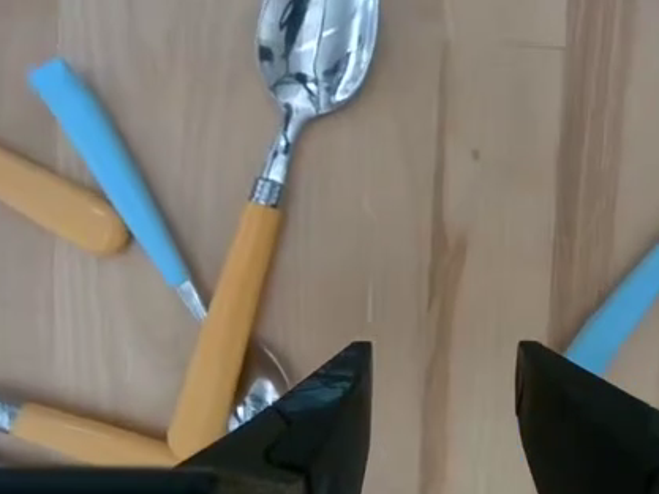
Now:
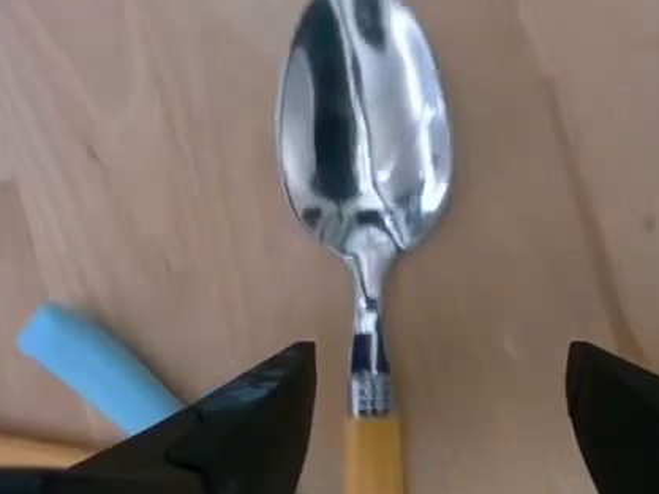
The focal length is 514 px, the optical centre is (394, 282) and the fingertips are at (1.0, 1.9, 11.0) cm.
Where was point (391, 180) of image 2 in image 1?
[325, 53]
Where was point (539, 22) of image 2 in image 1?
[454, 6]
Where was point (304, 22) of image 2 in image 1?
out of view
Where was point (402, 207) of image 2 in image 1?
[326, 80]
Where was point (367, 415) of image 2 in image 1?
[260, 202]
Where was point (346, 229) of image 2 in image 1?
[285, 76]
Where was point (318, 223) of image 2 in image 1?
[269, 62]
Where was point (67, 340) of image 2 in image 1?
[66, 89]
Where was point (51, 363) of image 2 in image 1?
[51, 103]
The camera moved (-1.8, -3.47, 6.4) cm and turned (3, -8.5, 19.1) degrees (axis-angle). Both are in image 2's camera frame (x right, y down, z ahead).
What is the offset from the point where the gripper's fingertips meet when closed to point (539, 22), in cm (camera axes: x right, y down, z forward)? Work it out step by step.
Same point in image 1: (454, 6)
Lens distortion: small
With the camera's turn undone = (454, 6) rotated by (-3, 8.5, -19.1) degrees = (440, 19)
Shift in x = 440 - 539 = -99 px
Pixels from centre = 440 - 394 = 46 px
Depth = (focal length × move right - pixels from centre × move ahead) / shift = (514 × (-1.8) - 46 × 6.4) / (-99) = (-925.2 - 294.4) / (-99) = -1219.6 / (-99) = 12.3 cm
Right of the camera = (x - centre x) × depth / focal length = (539 - 394) × 12.3 / 514 = 3.5 cm
Down from the camera = (y - centre y) × depth / focal length = (22 - 282) × 12.3 / 514 = -6.2 cm
Offset = (right, down, depth) - fingertips = (3.5, -6.2, 12.3) - (1.0, 1.9, 11.0) = (2.5, -8.1, 1.3) cm
Between the fingers? no
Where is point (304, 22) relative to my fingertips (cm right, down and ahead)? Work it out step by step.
Same point in image 1: out of view, so can't triangulate
Depth ≈ 11.3 cm
Right of the camera = (x - centre x) × depth / focal length = (304 - 394) × 11.3 / 514 = -2.0 cm
Down from the camera = (y - centre y) × depth / focal length = (22 - 282) × 11.3 / 514 = -5.7 cm
Offset = (right, down, depth) - fingertips = (-2.0, -5.7, 11.3) - (1.0, 1.9, 11.0) = (-3.0, -7.6, 0.3) cm
Between the fingers? no
